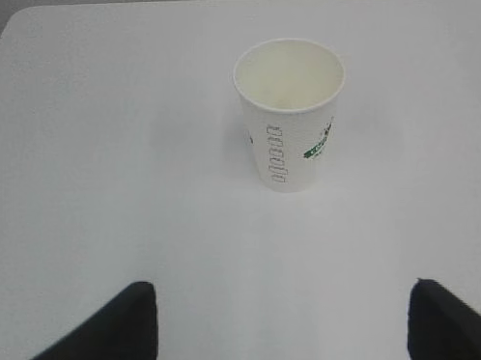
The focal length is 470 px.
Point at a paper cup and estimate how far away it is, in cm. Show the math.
Pixel: (288, 79)
Edges: (279, 40), (316, 176)
Size in the image = √((316 - 279)² + (176 - 40)²) = 141 px
True size ≈ 12.3 cm
Depth = focal length × true size / size in the image = 470 × 12.3 / 141 = 41.0 cm
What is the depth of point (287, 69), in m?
0.40
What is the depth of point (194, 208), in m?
0.43
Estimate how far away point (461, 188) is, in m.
0.44
